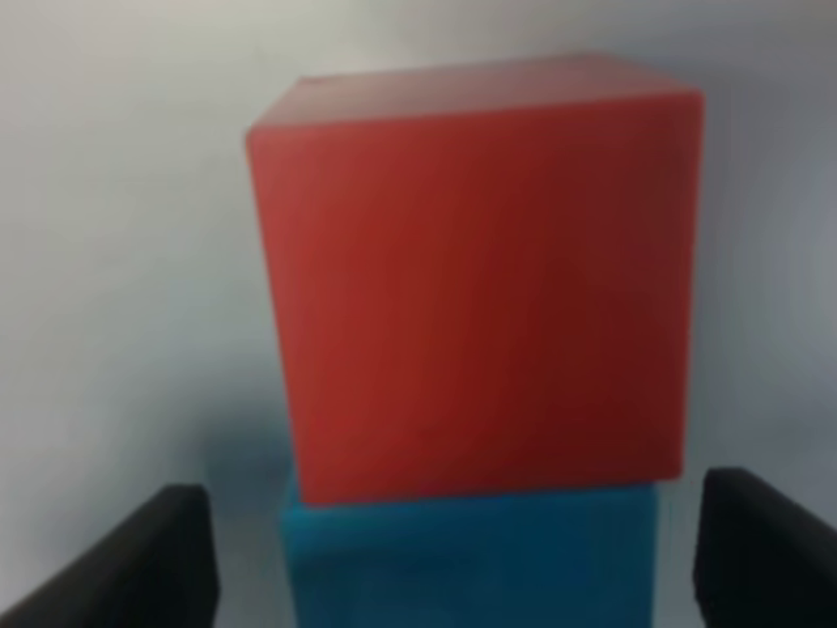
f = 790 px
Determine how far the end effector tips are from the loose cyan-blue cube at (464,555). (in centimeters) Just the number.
3.4
